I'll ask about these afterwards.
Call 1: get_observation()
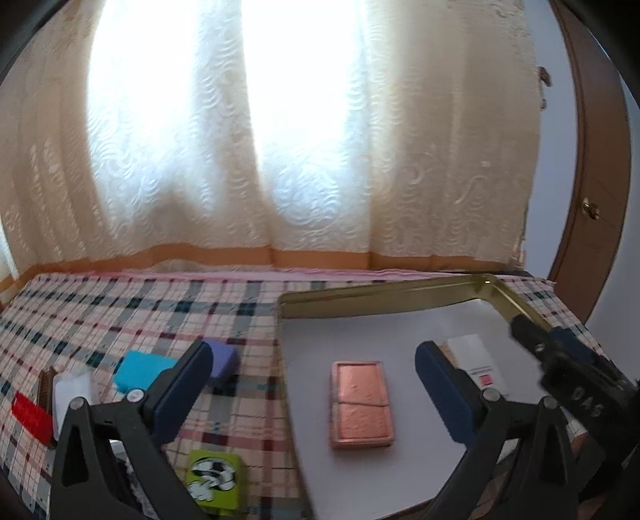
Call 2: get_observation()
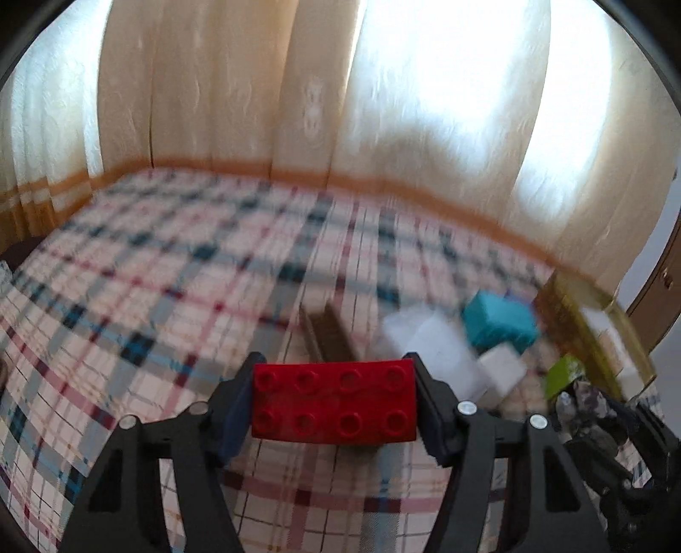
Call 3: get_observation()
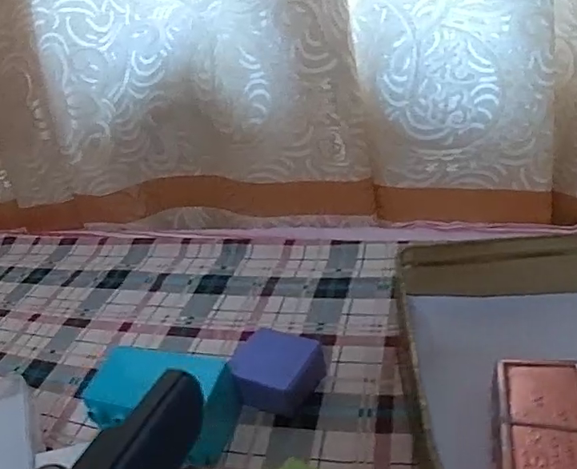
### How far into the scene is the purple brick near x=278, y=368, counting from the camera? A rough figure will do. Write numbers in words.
twenty-two centimetres

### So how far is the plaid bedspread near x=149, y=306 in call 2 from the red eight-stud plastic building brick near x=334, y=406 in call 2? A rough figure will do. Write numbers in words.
sixteen centimetres

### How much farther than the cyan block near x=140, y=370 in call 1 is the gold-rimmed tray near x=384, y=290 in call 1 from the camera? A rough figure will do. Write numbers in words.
ten centimetres

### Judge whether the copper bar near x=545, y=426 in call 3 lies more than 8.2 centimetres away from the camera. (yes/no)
yes

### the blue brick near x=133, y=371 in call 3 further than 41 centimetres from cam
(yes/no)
no

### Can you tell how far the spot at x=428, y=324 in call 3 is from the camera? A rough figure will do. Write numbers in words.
twenty-five centimetres

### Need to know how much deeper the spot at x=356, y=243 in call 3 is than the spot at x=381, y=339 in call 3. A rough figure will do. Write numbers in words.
nine centimetres

